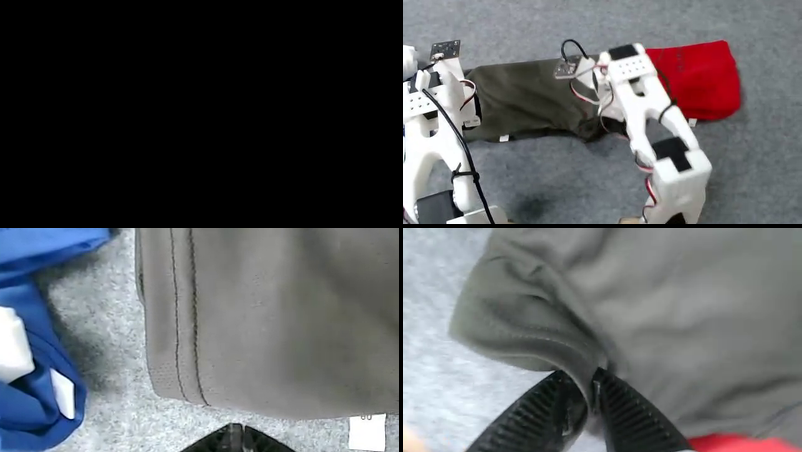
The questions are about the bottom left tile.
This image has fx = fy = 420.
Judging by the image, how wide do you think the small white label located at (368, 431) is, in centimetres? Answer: Probably around 1.6 centimetres.
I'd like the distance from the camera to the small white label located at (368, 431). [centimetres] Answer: It's roughly 18.2 centimetres from the lens.
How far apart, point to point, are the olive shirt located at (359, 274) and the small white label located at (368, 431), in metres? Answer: I'd say 0.068 metres.
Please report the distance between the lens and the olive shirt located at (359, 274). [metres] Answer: Estimated at 0.161 metres.
